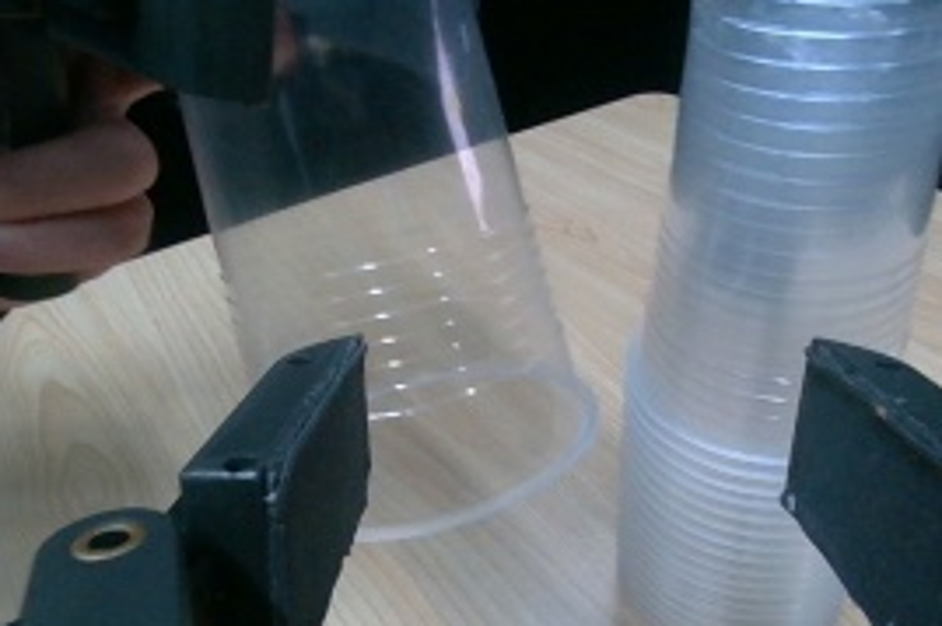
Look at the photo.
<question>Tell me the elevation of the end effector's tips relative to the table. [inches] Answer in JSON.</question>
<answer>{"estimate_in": 5.6}</answer>
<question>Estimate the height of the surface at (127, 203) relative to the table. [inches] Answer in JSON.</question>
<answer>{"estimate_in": 5.0}</answer>
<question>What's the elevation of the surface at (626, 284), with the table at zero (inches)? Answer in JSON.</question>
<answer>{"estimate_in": 0.0}</answer>
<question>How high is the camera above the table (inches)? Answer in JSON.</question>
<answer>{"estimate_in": 8.6}</answer>
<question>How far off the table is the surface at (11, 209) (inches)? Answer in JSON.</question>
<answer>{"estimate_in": 5.4}</answer>
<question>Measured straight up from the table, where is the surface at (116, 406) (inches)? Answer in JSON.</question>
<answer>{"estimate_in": 0.0}</answer>
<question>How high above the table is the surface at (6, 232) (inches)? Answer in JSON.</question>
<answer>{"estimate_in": 5.1}</answer>
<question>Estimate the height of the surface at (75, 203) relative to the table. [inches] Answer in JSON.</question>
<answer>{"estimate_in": 5.3}</answer>
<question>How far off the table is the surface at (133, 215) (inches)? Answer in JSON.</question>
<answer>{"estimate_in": 4.9}</answer>
